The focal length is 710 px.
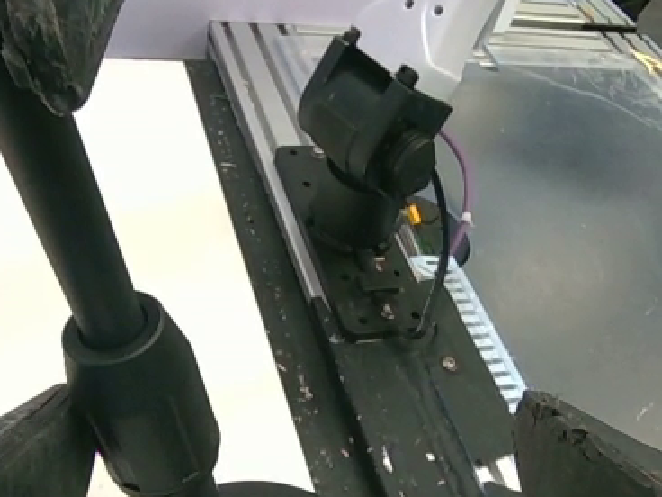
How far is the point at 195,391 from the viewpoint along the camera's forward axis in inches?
5.35

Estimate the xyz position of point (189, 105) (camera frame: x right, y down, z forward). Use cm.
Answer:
(-12.3, -12.3, 62.6)

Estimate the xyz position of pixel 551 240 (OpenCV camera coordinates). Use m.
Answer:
(0.186, -0.006, 0.603)

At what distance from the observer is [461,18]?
1.349 ft

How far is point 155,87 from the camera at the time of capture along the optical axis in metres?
0.63

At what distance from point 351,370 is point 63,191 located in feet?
1.20

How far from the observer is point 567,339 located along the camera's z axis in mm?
523

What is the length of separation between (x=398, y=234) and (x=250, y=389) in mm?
197

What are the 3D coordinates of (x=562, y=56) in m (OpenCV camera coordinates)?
(0.273, -0.225, 0.860)

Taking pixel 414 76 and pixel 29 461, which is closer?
pixel 29 461

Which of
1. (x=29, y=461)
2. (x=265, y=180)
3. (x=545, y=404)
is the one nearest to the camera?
(x=29, y=461)

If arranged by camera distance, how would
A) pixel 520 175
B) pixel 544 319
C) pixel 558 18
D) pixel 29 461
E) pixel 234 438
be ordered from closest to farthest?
pixel 29 461 → pixel 234 438 → pixel 544 319 → pixel 520 175 → pixel 558 18

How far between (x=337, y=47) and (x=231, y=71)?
253 mm

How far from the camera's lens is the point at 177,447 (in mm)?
135

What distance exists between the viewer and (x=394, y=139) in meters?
0.44

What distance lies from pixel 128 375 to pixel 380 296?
38.1 cm

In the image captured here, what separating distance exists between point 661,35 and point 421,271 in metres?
3.08

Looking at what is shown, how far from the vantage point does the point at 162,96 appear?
24.70 inches

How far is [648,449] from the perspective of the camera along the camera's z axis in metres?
0.10

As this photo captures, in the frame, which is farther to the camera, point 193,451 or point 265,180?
point 265,180

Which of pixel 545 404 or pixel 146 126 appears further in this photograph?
pixel 146 126

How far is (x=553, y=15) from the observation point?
939mm

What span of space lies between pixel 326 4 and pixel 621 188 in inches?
13.92
